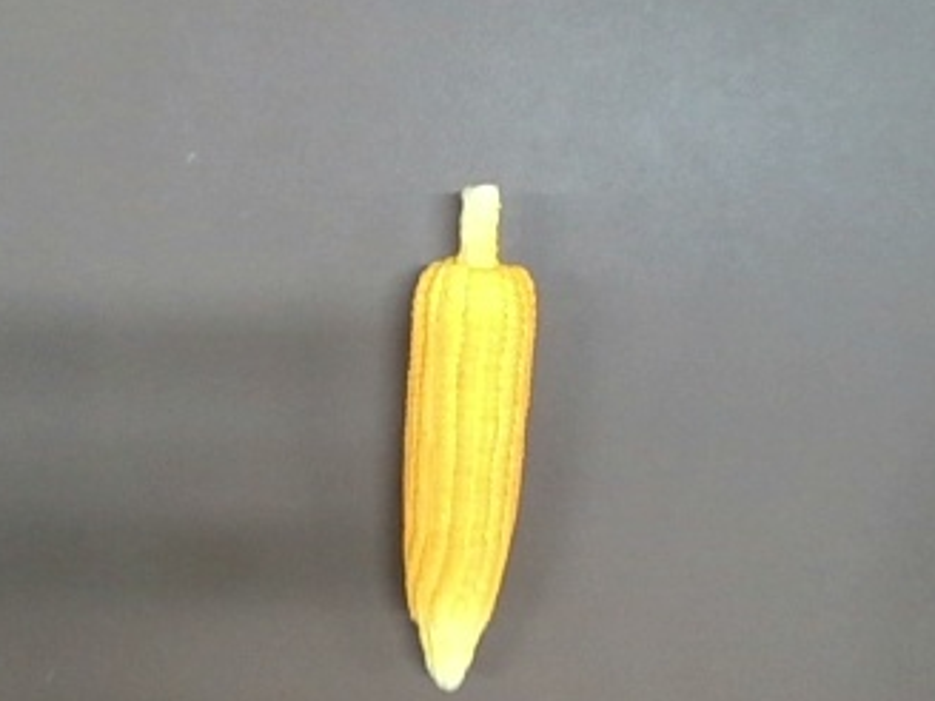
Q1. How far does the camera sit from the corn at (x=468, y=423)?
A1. About 41.7 centimetres from the camera.

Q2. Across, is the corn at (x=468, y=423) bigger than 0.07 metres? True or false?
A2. False.

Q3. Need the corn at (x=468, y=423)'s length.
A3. My estimate is 20.5 centimetres.

